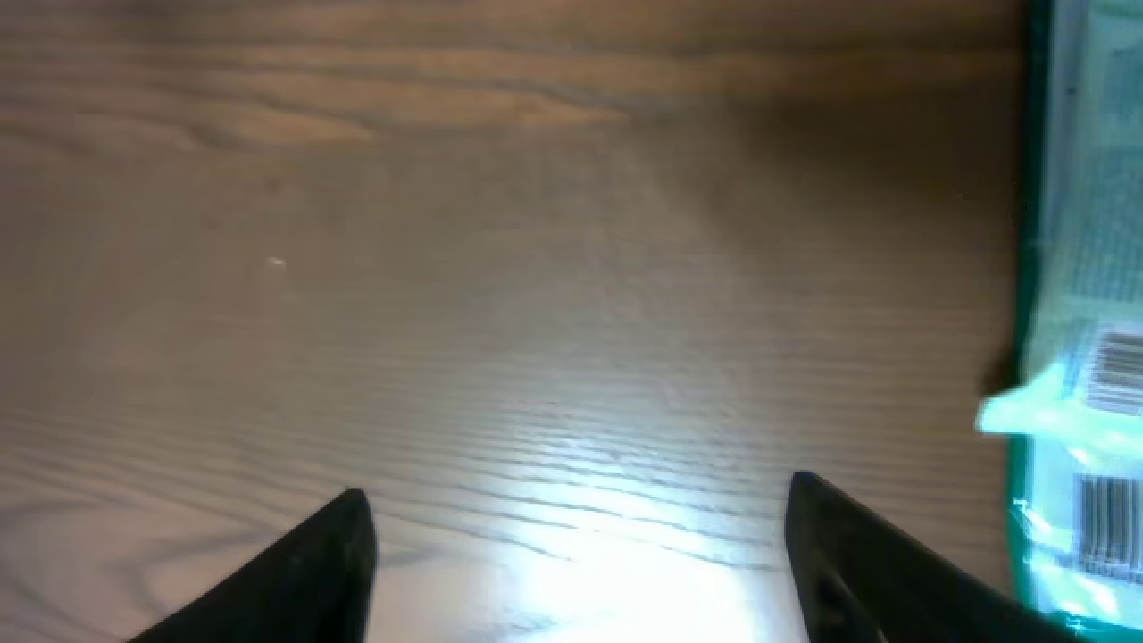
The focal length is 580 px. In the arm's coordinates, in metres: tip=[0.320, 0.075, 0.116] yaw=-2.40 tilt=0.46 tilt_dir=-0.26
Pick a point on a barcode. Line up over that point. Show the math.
Barcode: pixel (1113, 393)
Where the gripper would land: (656, 396)
Offset right in the picture ~ 0.125 m
Offset up in the picture ~ 0.013 m
Picture right, in the arm's axes = (cos(yaw), sin(yaw)) = (cos(-2.40), sin(-2.40)) = (-0.737, -0.675)
Picture up, in the arm's axes = (-sin(yaw), cos(yaw)) = (0.675, -0.737)
Move = offset right * picture right + offset up * picture up = 0.125 * (-0.737, -0.675) + 0.013 * (0.675, -0.737) = (-0.083, -0.094) m
New position = tip + move = (0.320, 0.075) + (-0.083, -0.094) = (0.237, -0.019) m
Length of the move = sqrt((-0.083)**2 + (-0.094)**2) = 0.125 m
Lined up before the move (within 0.02 m)? 0.125 >= 0.02, so no
